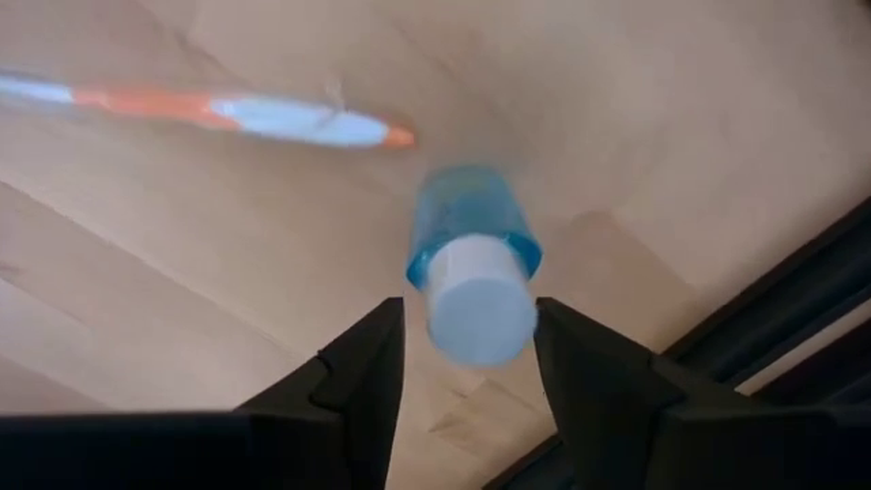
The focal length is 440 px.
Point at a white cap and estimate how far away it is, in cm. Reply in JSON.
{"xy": [482, 311], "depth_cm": 9.3}
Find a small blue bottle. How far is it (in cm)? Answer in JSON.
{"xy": [477, 251], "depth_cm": 10.1}
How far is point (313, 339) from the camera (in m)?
0.205
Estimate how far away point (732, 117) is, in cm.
15.7
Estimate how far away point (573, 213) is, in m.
0.175
